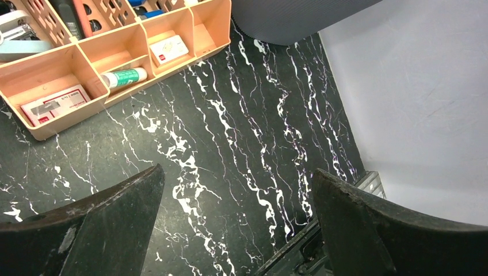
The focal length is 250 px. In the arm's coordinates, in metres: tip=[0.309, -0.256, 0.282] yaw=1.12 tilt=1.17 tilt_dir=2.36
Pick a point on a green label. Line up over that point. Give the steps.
Green label: pixel (128, 77)
Going straight down, the gripper lands at: (129, 180)
Gap right in the picture: about -0.025 m
Gap up in the picture: about 0.132 m
Picture right, in the arm's axes = (cos(yaw), sin(yaw)) = (cos(1.12), sin(1.12)) = (0.436, 0.900)
Picture up, in the arm's axes = (-sin(yaw), cos(yaw)) = (-0.900, 0.436)
Move = gap right * picture right + gap up * picture up = -0.025 * (0.436, 0.900) + 0.132 * (-0.900, 0.436) = (-0.130, 0.035) m
Goal = tip + move = (0.309, -0.256) + (-0.130, 0.035) = (0.179, -0.221) m
Length of the move = sqrt((-0.130)^2 + 0.035^2) = 0.135 m
Lined up before moving (within 0.02 m)? 0.135 >= 0.02, so no
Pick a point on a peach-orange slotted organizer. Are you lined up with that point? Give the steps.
Peach-orange slotted organizer: pixel (39, 75)
Going straight down, the gripper lands at: (129, 180)
Gap right in the picture: about -0.117 m
Gap up in the picture: about 0.119 m
Picture right, in the arm's axes = (cos(yaw), sin(yaw)) = (cos(1.12), sin(1.12)) = (0.436, 0.900)
Picture up, in the arm's axes = (-sin(yaw), cos(yaw)) = (-0.900, 0.436)
Move = gap right * picture right + gap up * picture up = -0.117 * (0.436, 0.900) + 0.119 * (-0.900, 0.436) = (-0.158, -0.053) m
Goal = tip + move = (0.309, -0.256) + (-0.158, -0.053) = (0.151, -0.309) m
Length of the move = sqrt((-0.158)^2 + (-0.053)^2) = 0.167 m
Lined up (within 0.02 m)? 0.167 >= 0.02, so no
